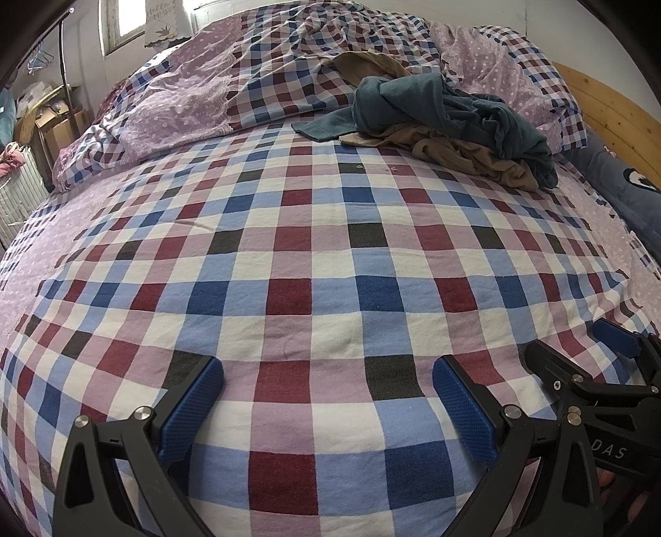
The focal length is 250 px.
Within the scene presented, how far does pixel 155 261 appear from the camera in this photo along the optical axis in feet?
0.53

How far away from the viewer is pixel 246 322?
126 mm

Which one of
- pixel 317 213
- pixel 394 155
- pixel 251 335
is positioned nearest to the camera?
pixel 251 335

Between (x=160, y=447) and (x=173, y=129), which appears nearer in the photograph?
(x=160, y=447)

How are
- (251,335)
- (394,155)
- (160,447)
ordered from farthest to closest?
(394,155), (251,335), (160,447)

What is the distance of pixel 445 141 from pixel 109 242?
37.1 centimetres

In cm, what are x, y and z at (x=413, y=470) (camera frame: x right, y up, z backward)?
(3.0, -6.2, -6.6)

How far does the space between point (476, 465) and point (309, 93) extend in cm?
51.8

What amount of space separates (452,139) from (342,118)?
0.527 ft

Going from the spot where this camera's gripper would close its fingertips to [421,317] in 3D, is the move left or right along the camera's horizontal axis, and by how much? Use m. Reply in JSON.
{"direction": "right", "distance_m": 0.051}

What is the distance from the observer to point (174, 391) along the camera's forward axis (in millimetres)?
75

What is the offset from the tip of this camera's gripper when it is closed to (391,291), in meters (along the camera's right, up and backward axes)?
(0.037, 0.032, -0.007)

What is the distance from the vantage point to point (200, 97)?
337mm

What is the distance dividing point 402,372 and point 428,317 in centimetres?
3.8

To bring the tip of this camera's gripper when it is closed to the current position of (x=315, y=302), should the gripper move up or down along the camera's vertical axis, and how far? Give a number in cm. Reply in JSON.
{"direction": "up", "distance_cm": 2.6}

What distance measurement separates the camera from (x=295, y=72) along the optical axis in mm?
347

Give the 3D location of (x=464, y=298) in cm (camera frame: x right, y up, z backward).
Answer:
(8.3, -0.7, -13.5)

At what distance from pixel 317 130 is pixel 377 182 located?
5.75 inches

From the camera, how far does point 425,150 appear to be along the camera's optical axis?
0.791 ft

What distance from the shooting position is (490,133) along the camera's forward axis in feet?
0.67

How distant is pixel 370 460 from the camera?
7.0 centimetres

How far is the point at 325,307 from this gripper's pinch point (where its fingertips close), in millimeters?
24

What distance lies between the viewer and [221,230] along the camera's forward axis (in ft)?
0.58

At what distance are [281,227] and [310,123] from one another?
0.725ft

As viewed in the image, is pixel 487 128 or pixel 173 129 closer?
pixel 487 128

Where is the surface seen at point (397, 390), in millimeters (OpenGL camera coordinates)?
(30, -43, -96)

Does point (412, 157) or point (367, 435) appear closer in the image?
point (367, 435)
